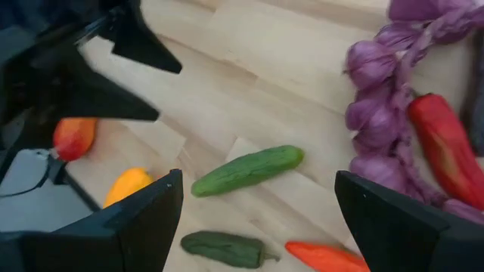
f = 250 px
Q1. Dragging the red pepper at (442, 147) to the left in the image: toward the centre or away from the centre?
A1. toward the centre

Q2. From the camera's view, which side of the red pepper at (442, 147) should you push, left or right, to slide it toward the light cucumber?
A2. right

